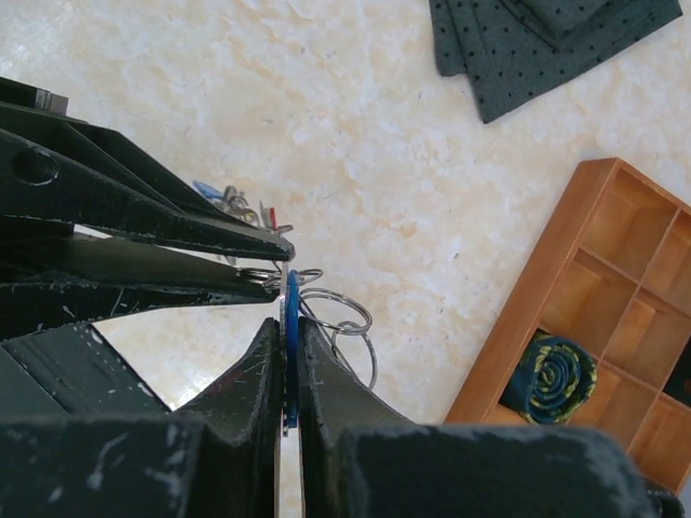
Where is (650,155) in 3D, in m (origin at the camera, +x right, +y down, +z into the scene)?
(0.322, -0.109, 0.522)

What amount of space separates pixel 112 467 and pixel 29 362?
43.0 cm

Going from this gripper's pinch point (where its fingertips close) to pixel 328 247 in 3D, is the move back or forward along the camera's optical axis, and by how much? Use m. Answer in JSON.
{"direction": "forward", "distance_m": 0.287}

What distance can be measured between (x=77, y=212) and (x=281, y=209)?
0.312 meters

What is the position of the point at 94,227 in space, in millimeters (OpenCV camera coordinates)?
(-64, -8, 113)

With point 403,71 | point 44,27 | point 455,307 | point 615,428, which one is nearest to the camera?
point 44,27

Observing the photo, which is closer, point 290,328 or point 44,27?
point 290,328

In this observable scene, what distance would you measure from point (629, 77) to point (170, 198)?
20.56 inches

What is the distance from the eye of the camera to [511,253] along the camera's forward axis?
0.489m

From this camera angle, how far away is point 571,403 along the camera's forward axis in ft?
1.522

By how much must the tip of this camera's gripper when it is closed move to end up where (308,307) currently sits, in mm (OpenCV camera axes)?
(-18, 23, 281)

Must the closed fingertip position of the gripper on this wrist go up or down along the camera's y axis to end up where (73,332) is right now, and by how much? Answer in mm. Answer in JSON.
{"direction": "down", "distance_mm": 42}

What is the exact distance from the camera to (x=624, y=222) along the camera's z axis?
1.698 ft

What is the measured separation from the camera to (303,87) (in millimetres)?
412

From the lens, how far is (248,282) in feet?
0.514

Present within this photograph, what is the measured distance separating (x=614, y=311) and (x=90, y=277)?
495 millimetres

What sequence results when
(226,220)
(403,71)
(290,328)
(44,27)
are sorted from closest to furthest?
(290,328) < (226,220) < (44,27) < (403,71)

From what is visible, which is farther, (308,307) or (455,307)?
(455,307)

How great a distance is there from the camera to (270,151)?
0.410 metres

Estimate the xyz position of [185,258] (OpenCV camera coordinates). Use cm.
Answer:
(-5.6, 0.0, 15.7)

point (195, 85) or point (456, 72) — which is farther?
point (456, 72)

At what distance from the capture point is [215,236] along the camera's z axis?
0.135 meters

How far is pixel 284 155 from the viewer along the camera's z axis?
41.4 centimetres

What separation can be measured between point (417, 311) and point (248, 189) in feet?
0.660

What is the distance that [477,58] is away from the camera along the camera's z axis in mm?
434

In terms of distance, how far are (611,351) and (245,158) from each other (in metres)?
0.440

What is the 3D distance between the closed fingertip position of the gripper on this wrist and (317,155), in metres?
0.297
